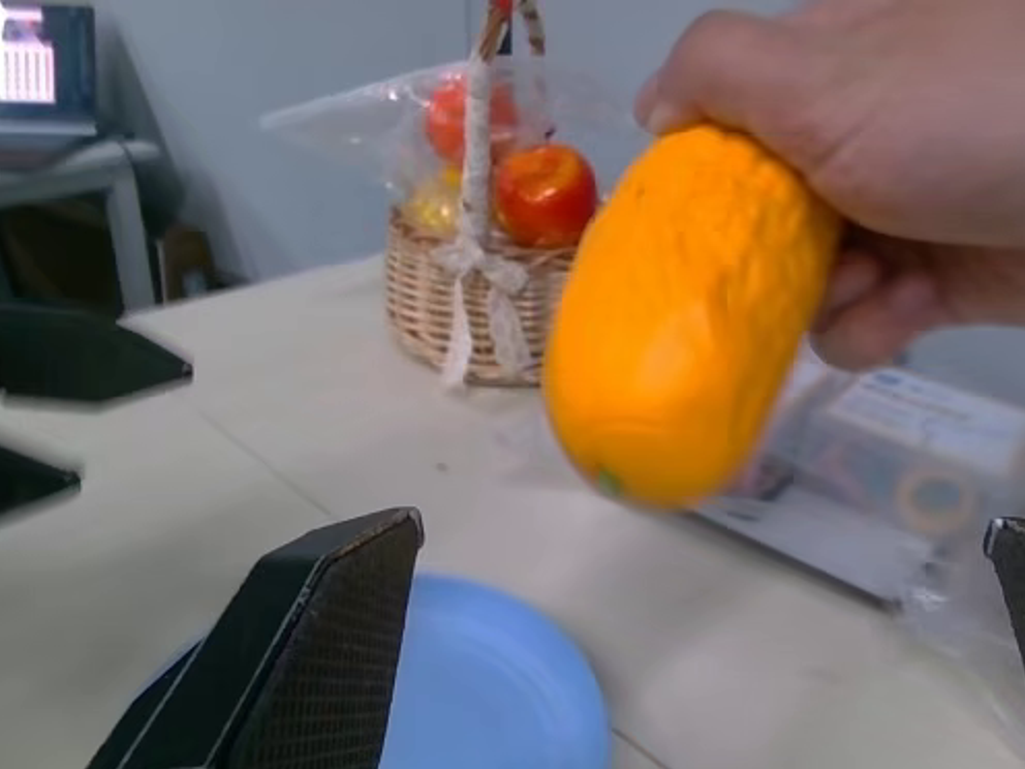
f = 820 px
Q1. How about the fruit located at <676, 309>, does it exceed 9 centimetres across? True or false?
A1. False.

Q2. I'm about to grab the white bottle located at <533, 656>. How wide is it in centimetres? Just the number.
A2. No white bottle in view.

